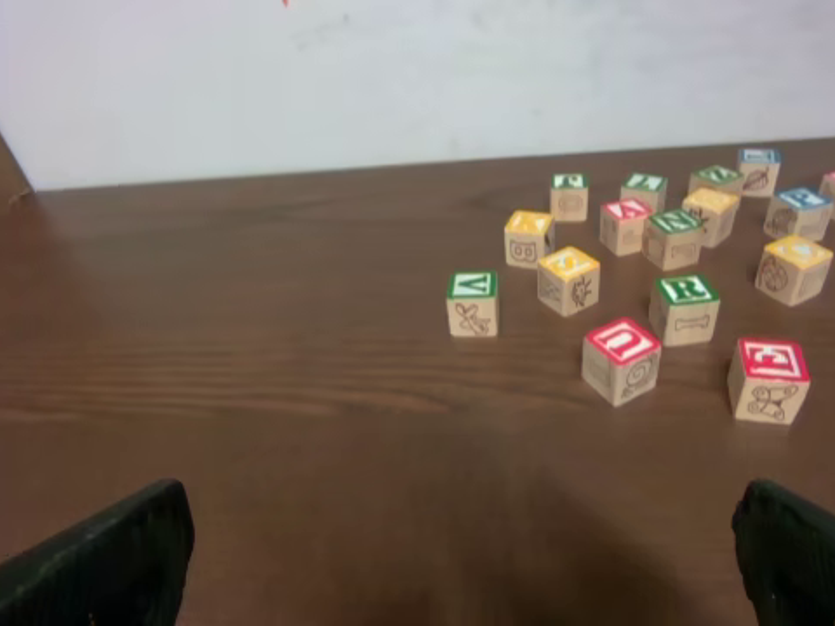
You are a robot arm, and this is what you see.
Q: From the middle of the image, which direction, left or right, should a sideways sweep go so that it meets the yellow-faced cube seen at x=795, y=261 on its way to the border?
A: right
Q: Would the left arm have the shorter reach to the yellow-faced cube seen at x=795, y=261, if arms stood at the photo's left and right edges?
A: no
